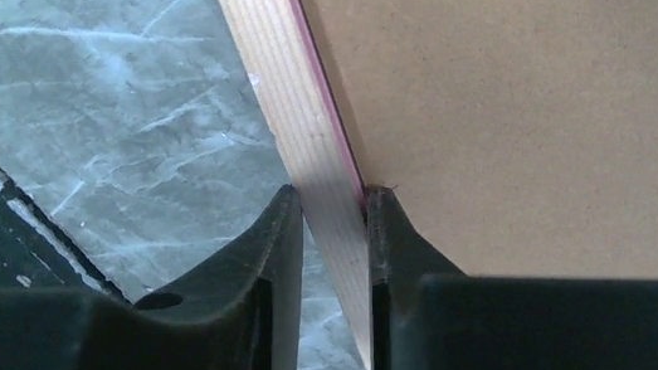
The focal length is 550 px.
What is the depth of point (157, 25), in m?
0.142
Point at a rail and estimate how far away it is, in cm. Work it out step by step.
Position in the image: (259, 32)
Endpoints: (259, 101), (322, 76)
Size in the image = sqrt((322 - 259)^2 + (101 - 76)^2) = 68 px
Actual size: about 1.7 cm
Distance from the camera = focal length * actual size / size in the image = 550 * 1.7 / 68 = 13.8 cm
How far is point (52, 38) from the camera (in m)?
0.143
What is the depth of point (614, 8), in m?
0.133
